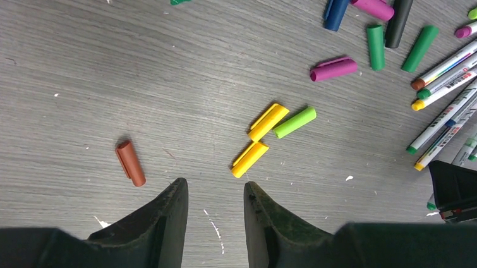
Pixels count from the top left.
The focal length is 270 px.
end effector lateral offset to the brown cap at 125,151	left: 2.8 inches
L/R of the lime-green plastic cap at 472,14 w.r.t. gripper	right
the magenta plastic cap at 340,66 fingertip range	6.6 inches
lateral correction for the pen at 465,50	right: 10.0 inches
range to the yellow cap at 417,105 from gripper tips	10.7 inches
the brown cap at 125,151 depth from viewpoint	8.5 inches
